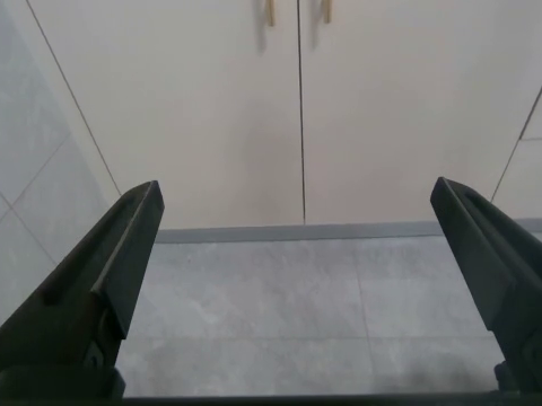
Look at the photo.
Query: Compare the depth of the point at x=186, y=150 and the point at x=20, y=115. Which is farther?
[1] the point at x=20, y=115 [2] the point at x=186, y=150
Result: [2] the point at x=186, y=150
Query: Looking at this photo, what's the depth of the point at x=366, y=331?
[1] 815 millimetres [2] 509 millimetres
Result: [1] 815 millimetres
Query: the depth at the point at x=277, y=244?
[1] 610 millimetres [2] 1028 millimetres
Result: [2] 1028 millimetres
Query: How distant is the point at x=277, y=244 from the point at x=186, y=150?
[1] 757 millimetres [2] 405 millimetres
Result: [2] 405 millimetres
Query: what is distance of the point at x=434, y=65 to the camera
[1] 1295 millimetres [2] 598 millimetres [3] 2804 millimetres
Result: [2] 598 millimetres
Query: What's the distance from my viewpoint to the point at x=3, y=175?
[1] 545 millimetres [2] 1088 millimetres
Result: [1] 545 millimetres
